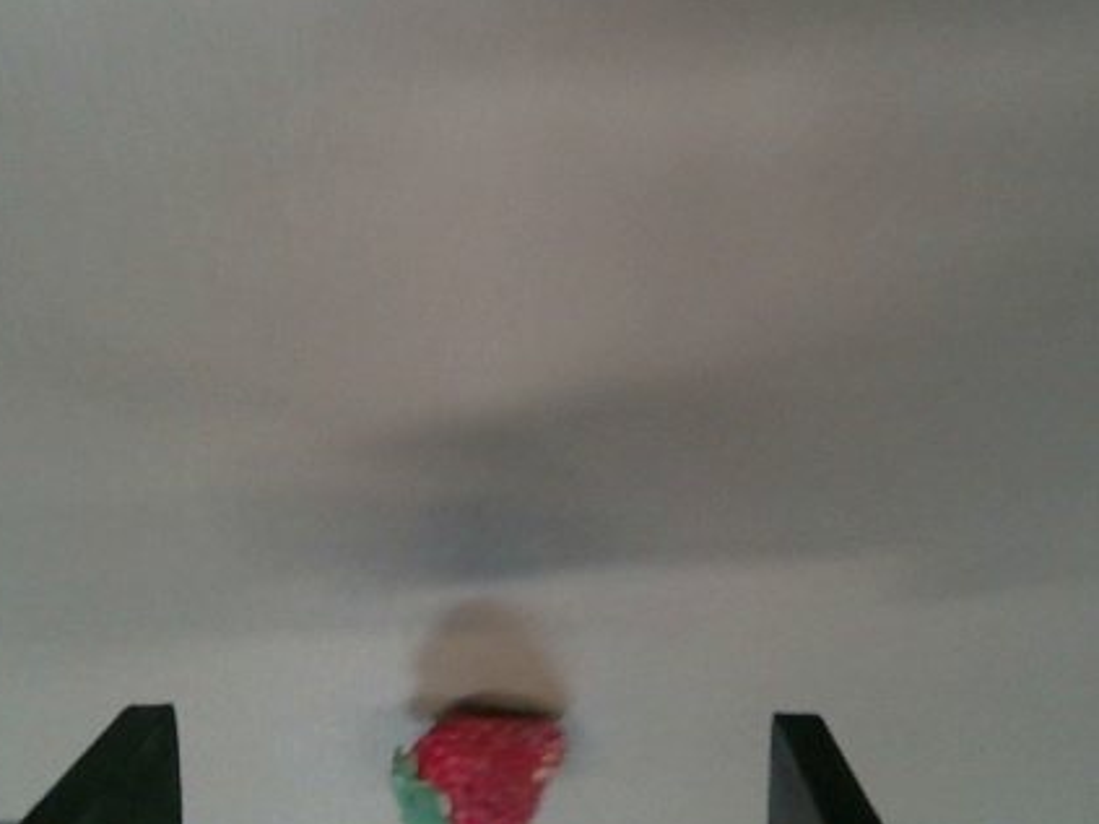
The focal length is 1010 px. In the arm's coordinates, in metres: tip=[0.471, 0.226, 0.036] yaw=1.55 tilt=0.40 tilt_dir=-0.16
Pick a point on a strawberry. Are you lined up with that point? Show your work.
Strawberry: pixel (479, 783)
Spot straight below the gripper: (503, 566)
Error right in the image ≈ -0.004 m
Error up in the image ≈ -0.040 m
Image right, in the arm's axes = (cos(yaw), sin(yaw)) = (cos(1.55), sin(1.55)) = (0.021, 1.000)
Image up, in the arm's axes = (-sin(yaw), cos(yaw)) = (-1.000, 0.021)
Move = error right × image right + error up × image up = -0.004 × (0.021, 1.000) + (-0.040) × (-1.000, 0.021) = (0.040, -0.005) m
New position = tip + move = (0.471, 0.226) + (0.040, -0.005) = (0.511, 0.221) m
Length of the move = √(0.040² + (-0.005)²) = 0.040 m
Lined up (within 0.02 m)? 0.040 ≥ 0.02, so no
